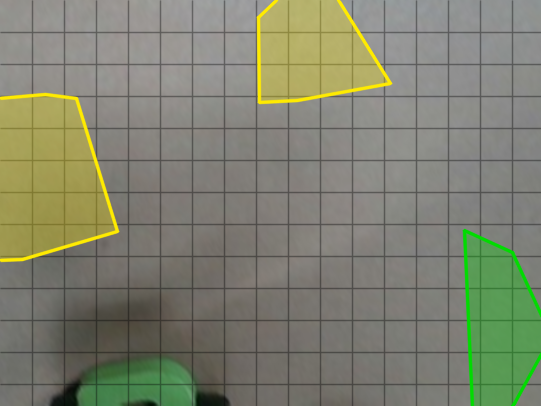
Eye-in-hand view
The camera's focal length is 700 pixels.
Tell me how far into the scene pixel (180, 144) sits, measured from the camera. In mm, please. Its depth is about 148 millimetres.
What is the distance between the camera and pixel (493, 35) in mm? Roughly 151 millimetres.
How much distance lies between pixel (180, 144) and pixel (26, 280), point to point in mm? Just about 45 millimetres.
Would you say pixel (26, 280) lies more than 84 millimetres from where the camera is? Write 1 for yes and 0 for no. 1
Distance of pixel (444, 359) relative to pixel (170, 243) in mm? approx 67 millimetres
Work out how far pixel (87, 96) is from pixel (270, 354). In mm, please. About 70 millimetres.
